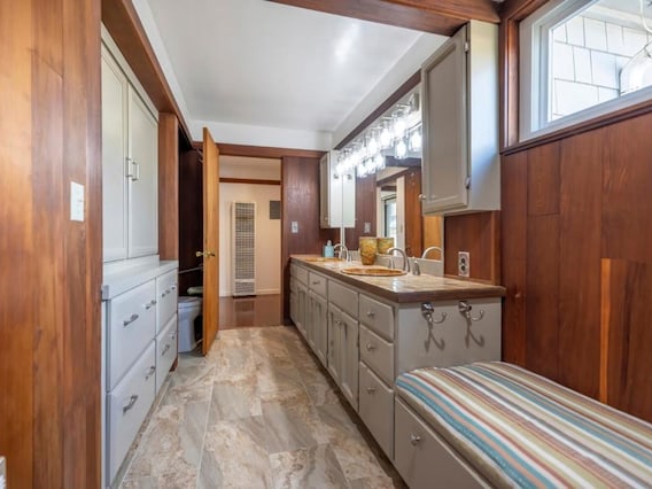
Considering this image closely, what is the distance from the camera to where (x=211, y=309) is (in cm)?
283

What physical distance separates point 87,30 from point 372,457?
201 centimetres

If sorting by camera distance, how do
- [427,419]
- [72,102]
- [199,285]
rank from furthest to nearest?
[199,285]
[427,419]
[72,102]

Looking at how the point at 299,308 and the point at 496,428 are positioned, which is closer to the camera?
the point at 496,428

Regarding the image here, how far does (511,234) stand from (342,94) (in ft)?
6.59

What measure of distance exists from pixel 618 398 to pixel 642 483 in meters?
0.50

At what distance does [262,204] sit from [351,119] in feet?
9.58

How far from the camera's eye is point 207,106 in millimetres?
3040

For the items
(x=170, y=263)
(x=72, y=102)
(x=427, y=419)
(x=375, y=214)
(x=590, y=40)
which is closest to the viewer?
(x=72, y=102)

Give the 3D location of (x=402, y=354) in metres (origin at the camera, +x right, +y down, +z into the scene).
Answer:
(0.32, 0.46, 1.29)

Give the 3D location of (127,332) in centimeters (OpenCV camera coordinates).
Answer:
(-87, 39, 135)

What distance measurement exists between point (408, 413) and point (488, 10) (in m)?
1.85

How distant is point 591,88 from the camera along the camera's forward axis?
122 cm

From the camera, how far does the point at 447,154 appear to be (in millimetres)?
1587

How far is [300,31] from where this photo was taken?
192 cm

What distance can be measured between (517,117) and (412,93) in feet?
2.85

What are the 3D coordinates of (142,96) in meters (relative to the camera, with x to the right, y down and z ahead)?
(-1.24, -1.00, 2.07)

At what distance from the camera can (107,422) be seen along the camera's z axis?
117 centimetres

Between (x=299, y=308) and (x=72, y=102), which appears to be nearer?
(x=72, y=102)

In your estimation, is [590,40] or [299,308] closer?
[590,40]

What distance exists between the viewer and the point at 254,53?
215cm

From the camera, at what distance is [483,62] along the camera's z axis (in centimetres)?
148

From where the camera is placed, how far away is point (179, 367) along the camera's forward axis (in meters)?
2.50
